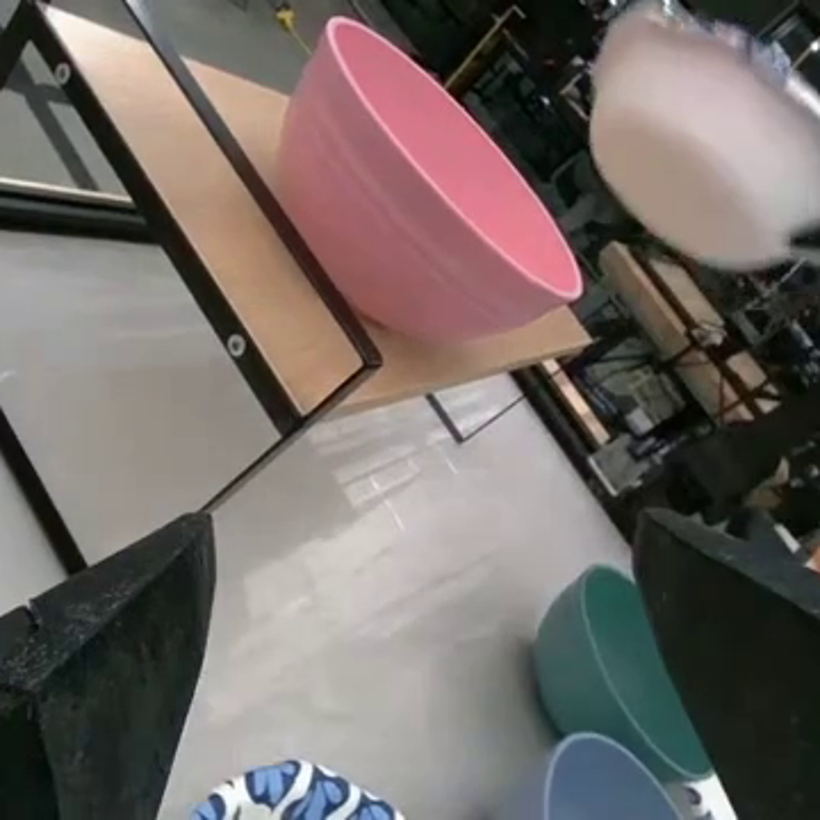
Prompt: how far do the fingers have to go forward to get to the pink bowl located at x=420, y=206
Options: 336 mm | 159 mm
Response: 159 mm

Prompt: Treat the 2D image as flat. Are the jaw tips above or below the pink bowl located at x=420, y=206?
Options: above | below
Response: below

